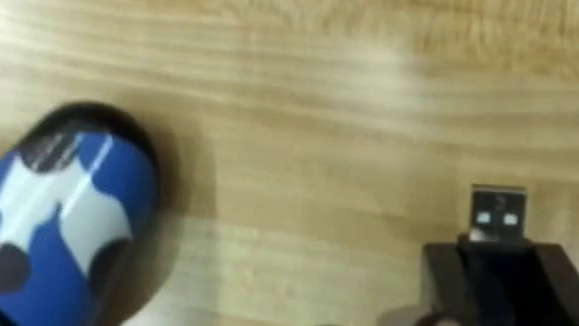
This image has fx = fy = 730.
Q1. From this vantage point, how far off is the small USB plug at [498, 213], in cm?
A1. 16.1 cm.

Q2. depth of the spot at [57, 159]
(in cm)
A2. 17.8 cm.

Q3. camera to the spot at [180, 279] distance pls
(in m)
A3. 0.207 m.

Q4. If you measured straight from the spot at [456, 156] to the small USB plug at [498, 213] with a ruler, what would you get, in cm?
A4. 2.7 cm.

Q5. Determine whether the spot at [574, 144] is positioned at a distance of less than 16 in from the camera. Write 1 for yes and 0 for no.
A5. 1

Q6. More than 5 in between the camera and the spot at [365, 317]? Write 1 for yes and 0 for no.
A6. 1

